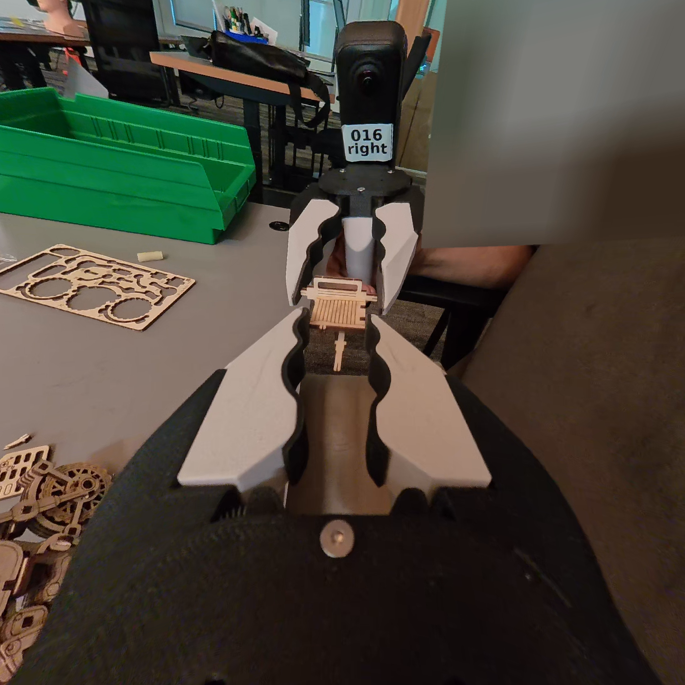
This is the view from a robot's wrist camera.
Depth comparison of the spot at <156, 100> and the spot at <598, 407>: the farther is the spot at <156, 100>.
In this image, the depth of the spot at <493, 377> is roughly 0.261 m.
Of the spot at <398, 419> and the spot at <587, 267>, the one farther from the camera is the spot at <587, 267>.
